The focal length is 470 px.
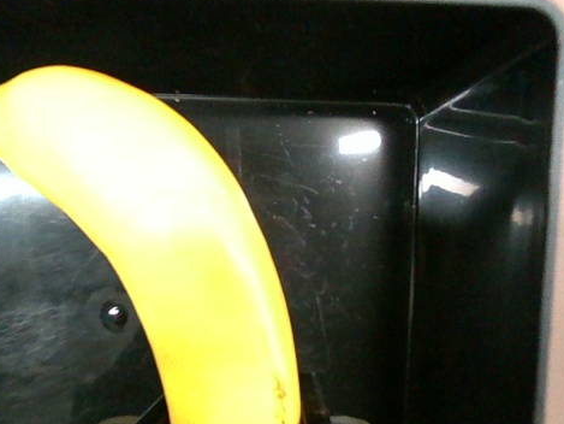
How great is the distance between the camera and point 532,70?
154 mm

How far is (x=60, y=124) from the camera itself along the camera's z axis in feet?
0.372

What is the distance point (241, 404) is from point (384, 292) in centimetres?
13.6

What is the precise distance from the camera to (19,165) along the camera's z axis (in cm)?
12.0

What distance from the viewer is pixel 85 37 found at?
16.6 centimetres

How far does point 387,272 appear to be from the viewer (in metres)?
0.232

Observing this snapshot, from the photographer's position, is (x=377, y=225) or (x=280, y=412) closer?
(x=280, y=412)

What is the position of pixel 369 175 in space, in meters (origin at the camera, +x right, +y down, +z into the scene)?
(0.043, -0.018, 0.231)

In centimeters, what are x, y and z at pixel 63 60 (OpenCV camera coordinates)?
(-8.7, -6.0, 18.7)

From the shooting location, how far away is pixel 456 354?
0.642 ft

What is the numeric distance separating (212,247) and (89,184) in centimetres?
3.3

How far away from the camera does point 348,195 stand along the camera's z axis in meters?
0.231

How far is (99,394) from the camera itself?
0.744 feet

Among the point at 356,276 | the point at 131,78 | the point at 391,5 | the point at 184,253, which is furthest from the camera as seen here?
the point at 356,276

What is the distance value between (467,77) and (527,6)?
0.050 m

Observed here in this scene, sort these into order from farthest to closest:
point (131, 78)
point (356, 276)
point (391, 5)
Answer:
1. point (356, 276)
2. point (131, 78)
3. point (391, 5)

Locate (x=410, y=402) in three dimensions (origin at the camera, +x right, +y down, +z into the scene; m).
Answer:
(0.065, 0.097, 0.231)

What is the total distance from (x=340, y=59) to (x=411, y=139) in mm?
67

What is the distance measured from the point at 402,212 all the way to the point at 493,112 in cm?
7.1

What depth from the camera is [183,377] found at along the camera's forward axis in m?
0.113

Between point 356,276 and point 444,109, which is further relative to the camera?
point 356,276

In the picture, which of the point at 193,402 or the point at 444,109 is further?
the point at 444,109

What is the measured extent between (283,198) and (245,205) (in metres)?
0.112
